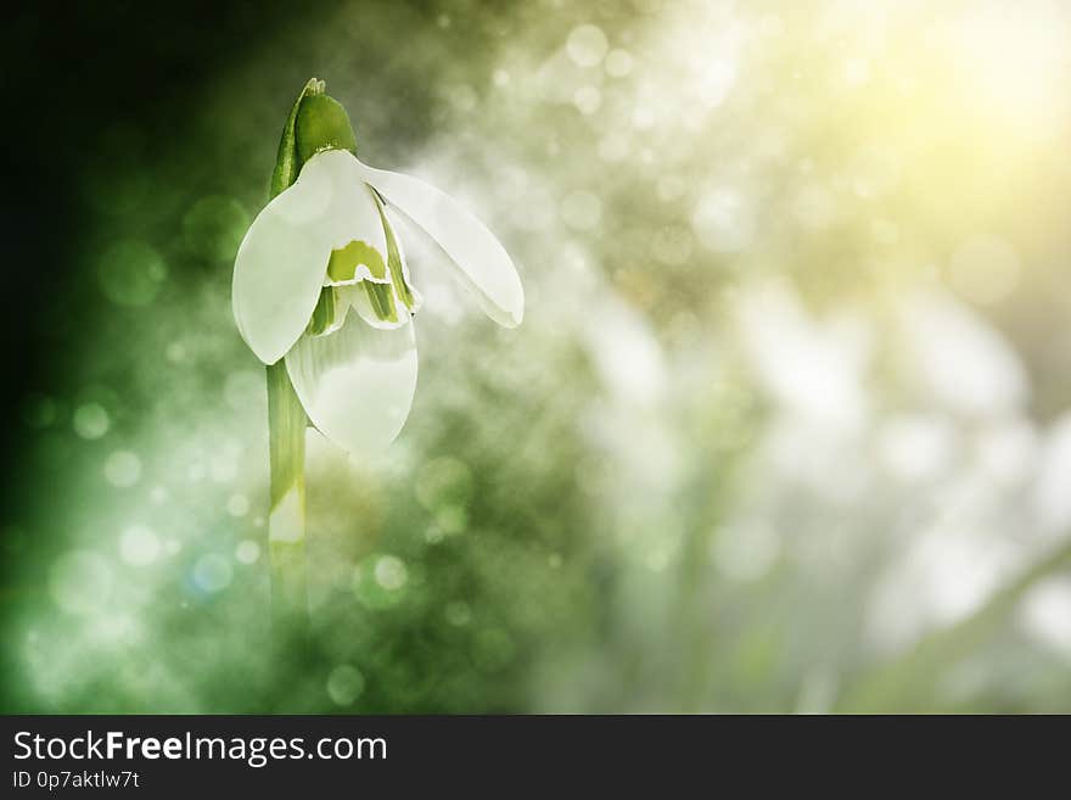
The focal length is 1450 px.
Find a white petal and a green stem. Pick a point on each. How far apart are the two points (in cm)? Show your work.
White petal: at (298, 250), depth ≈ 10.5 cm
Green stem: at (287, 504), depth ≈ 11.4 cm
Difference across the image ≈ 1.9 cm
Depth difference = 11.4 - 10.5 = 0.9 cm
Total distance = sqrt(difference across the image^2 + depth difference^2) = sqrt(1.9^2 + 0.9^2) = 2.1 cm
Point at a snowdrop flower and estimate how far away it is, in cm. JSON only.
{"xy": [353, 277], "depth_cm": 10.8}
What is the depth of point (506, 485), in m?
0.131
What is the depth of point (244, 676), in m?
0.126
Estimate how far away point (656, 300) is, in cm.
13.4
